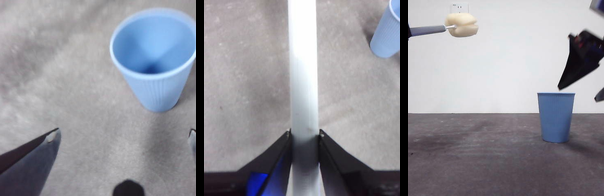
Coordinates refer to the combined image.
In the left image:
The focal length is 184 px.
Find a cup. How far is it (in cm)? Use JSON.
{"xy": [155, 57], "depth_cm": 22.6}
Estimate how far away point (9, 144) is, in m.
0.272
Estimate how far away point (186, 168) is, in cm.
21.0
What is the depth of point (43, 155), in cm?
10.6
